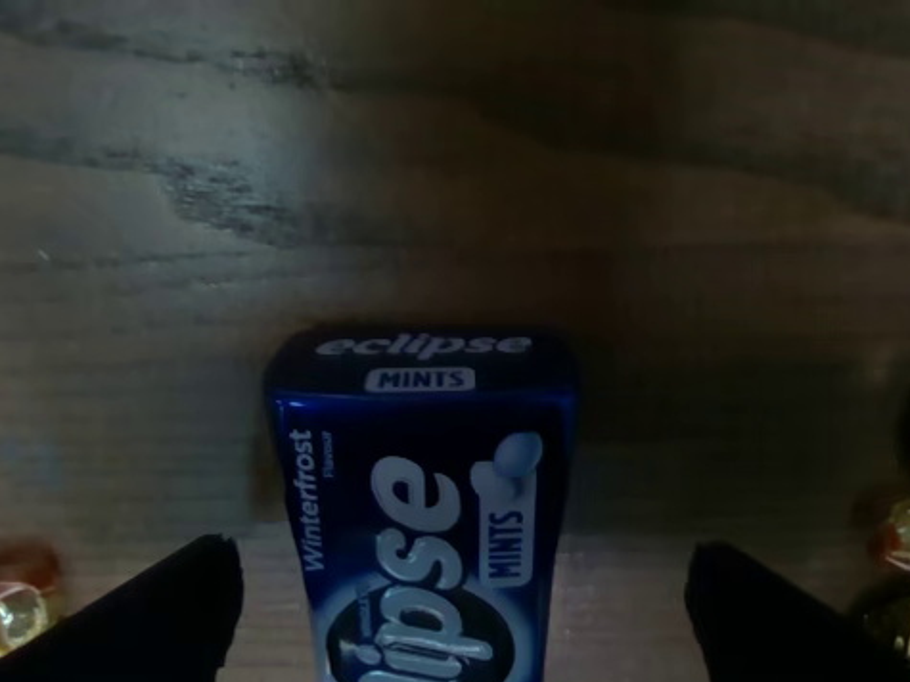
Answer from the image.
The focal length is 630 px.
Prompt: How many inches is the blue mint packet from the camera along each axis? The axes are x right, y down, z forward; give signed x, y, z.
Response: [-0.2, 0.3, 2.9]

